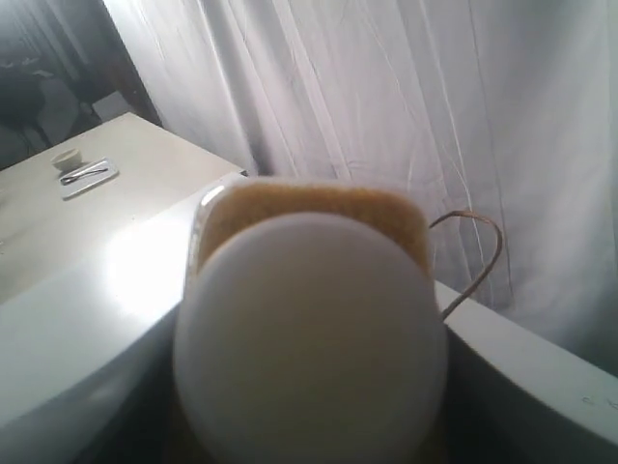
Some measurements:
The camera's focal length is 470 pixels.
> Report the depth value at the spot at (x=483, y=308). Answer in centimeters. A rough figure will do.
62 centimeters
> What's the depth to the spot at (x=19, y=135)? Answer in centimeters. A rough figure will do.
246 centimeters
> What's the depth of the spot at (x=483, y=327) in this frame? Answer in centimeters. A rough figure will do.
59 centimeters
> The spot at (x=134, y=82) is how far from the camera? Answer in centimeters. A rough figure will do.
233 centimeters
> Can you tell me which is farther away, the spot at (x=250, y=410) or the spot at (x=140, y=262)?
the spot at (x=140, y=262)
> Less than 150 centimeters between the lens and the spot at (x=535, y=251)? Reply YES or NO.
YES
